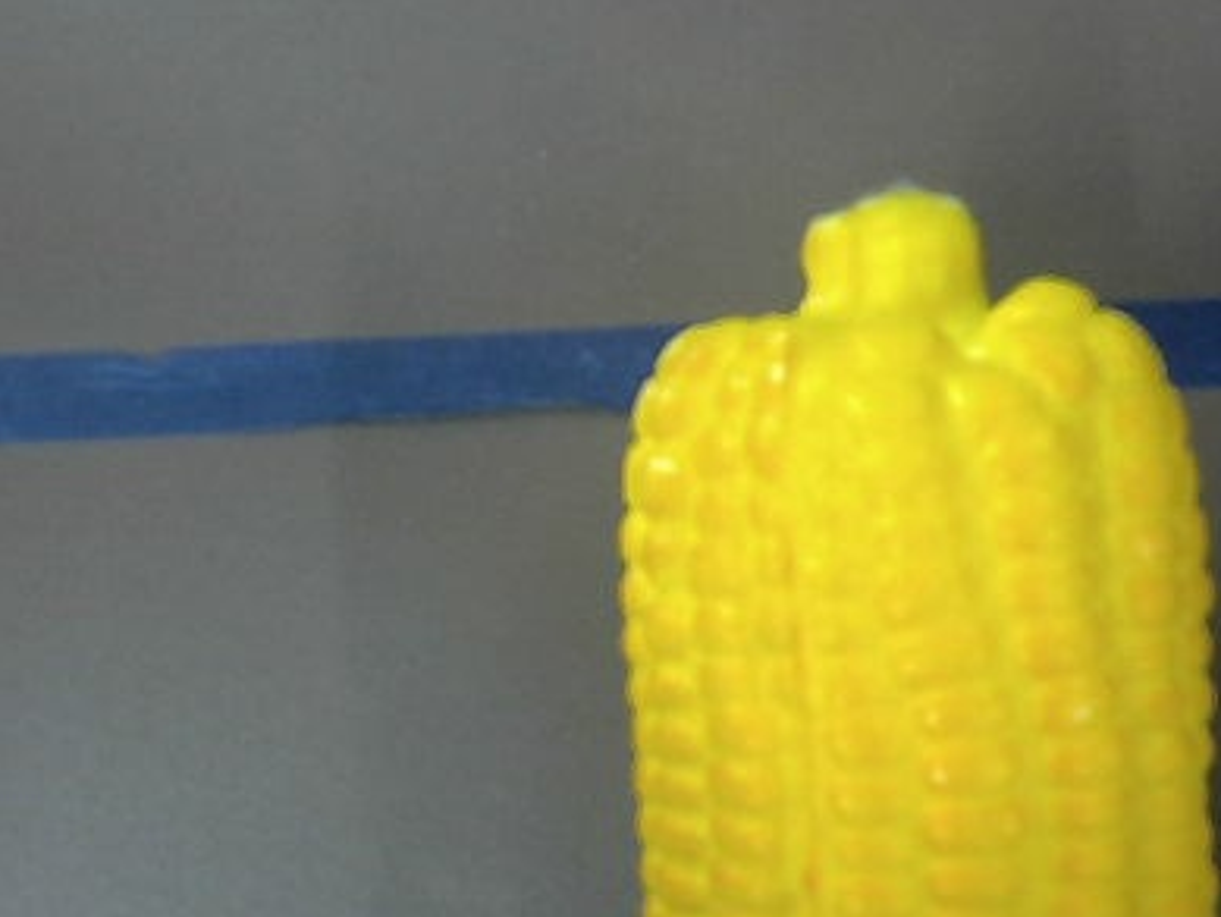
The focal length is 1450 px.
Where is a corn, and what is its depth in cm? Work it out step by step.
Location: (918, 541)
Opposite edges: (634, 747), (1211, 740)
Size in the image = √((1211 - 634)² + (747 - 740)²) = 577 px
True size ≈ 4.8 cm
Distance = focal length · true size / size in the image = 1450 · 4.8 / 577 = 12.1 cm
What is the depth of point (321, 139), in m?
0.159
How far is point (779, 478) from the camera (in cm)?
11.5
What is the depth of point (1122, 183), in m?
0.159
